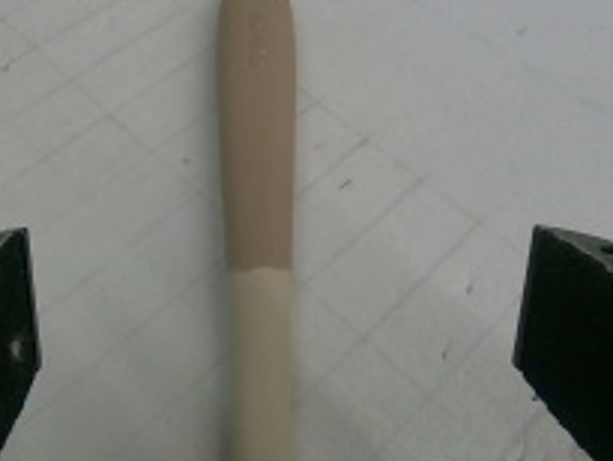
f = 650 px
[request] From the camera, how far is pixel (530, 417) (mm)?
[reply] 154 mm
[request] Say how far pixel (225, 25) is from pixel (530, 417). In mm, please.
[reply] 136 mm
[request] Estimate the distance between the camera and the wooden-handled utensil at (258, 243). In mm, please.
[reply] 161 mm
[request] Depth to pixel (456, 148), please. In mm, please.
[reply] 195 mm
